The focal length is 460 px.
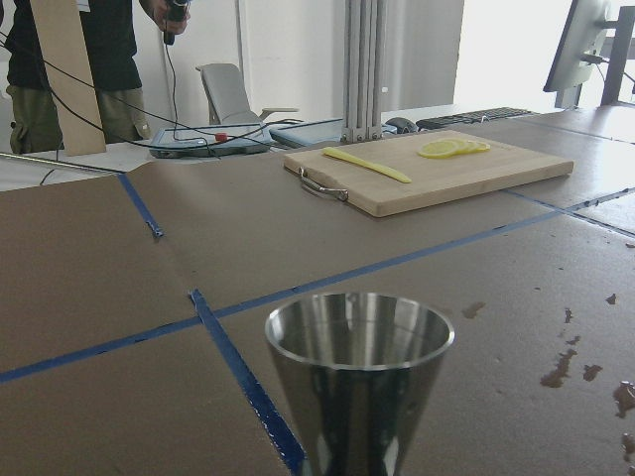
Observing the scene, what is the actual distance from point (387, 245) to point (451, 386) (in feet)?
0.612

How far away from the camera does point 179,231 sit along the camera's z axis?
466mm

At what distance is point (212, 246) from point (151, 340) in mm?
143

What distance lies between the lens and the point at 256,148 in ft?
3.722

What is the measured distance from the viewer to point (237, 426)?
24.0 centimetres

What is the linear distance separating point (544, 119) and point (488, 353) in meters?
0.866

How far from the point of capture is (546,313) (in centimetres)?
33.1

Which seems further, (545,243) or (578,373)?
(545,243)

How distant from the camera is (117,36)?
1455 millimetres

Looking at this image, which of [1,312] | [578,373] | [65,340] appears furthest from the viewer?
[1,312]

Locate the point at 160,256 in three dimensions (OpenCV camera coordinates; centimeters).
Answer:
(-14.3, 1.4, 41.9)

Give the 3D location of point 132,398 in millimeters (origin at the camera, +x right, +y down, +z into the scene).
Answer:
(-104, 89, 260)

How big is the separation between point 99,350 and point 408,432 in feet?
0.709

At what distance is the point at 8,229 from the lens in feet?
1.556

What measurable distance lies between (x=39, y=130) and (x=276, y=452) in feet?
4.893

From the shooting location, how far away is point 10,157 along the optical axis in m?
0.916

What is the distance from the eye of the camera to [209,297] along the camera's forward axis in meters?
0.355

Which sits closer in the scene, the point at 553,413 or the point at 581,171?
the point at 553,413

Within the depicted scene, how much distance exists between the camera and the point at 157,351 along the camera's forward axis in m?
0.296

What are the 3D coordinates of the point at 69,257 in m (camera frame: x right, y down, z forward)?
(-0.225, 0.015, 0.418)

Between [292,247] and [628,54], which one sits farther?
[628,54]

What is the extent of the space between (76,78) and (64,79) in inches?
1.01

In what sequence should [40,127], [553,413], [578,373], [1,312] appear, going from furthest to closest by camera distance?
[40,127], [1,312], [578,373], [553,413]
